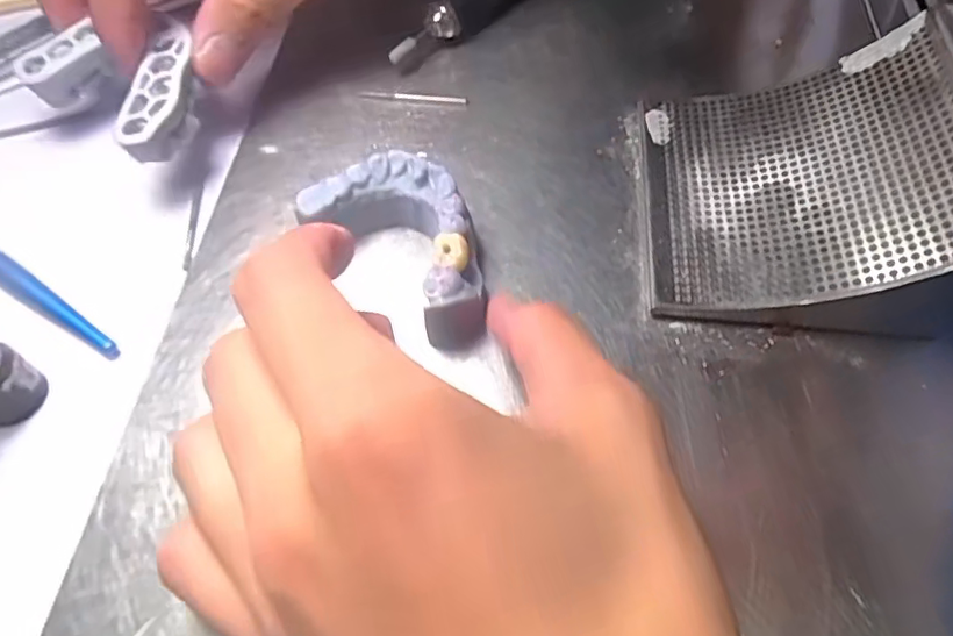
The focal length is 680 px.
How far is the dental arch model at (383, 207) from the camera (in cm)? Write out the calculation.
Endpoints: (310, 185), (480, 341)
Physical span: about 7.4 cm
Apparent span = sqrt((480 - 310)^2 + (341 - 185)^2) = 231 px
Distance = focal length * physical span / apparent span = 680 * 7.4 / 231 = 21.8 cm
